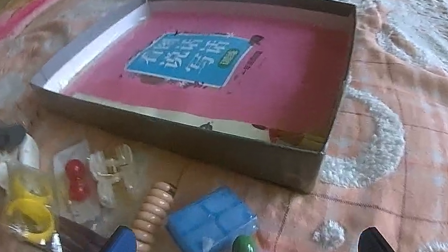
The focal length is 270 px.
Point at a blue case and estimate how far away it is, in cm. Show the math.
Location: (211, 223)
Edge pixels: (178, 247), (242, 201)
Size in pixels = √((242 - 178)² + (247 - 201)²) = 79 px
Real size ≈ 4.3 cm
Depth = focal length × real size / size in pixels = 270 × 4.3 / 79 = 14.7 cm
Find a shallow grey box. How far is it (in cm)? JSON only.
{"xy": [205, 140], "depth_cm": 16.4}
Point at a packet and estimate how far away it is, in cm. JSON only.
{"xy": [77, 180], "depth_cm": 17.3}
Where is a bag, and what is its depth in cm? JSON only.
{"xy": [29, 214], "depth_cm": 14.5}
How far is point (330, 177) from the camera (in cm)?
17.8
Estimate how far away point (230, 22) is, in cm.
30.8
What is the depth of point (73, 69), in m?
0.27
